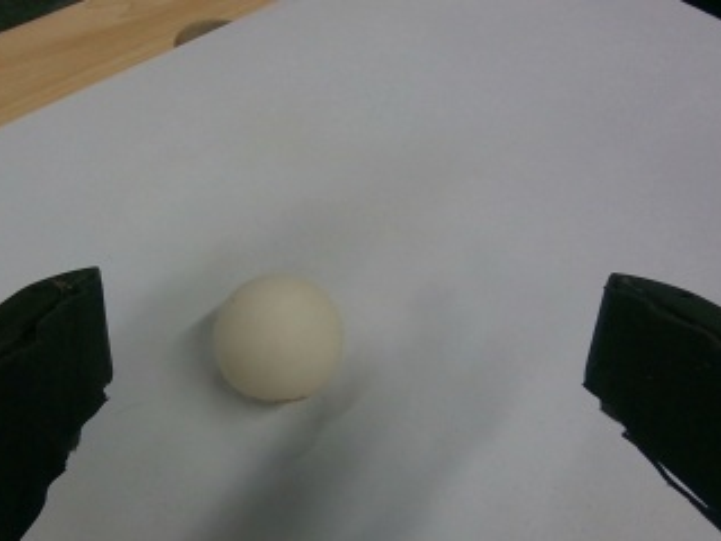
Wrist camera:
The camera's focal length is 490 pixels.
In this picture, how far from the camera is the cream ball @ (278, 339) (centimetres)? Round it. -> approximately 14 centimetres
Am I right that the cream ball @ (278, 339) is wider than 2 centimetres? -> yes
